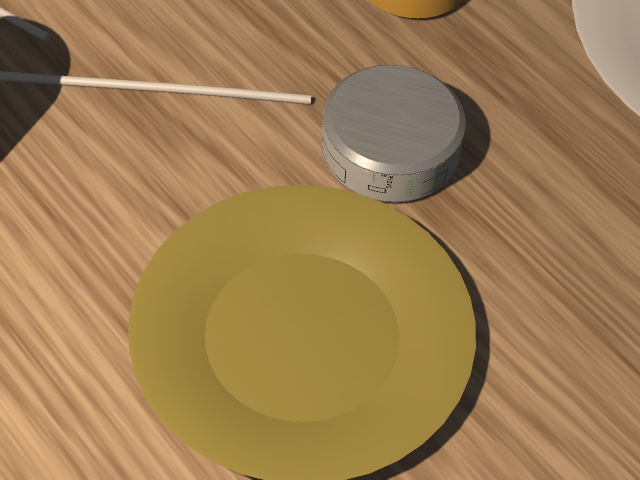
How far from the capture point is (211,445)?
2.184 feet

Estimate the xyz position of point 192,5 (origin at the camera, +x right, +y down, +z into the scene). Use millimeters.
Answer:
(-85, -156, 864)

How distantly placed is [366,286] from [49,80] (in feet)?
0.807

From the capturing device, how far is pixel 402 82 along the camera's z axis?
2.575 feet

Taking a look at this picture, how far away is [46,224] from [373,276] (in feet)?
0.634

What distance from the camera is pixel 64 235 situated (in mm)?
755

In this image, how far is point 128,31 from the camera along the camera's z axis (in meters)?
0.848

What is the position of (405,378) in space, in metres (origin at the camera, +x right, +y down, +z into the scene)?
(0.046, 0.075, 0.700)

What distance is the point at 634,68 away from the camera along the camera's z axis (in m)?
0.829

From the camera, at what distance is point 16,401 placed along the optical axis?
2.272 feet

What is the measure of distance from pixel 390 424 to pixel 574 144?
0.771 feet

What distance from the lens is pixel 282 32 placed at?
2.798 feet

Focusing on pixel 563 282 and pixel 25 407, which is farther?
pixel 563 282

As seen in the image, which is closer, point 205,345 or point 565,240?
point 205,345

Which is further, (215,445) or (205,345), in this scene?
(205,345)

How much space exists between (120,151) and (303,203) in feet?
0.398

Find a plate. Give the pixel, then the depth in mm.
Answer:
(302,334), 718 mm

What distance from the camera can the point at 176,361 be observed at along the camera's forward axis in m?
0.697
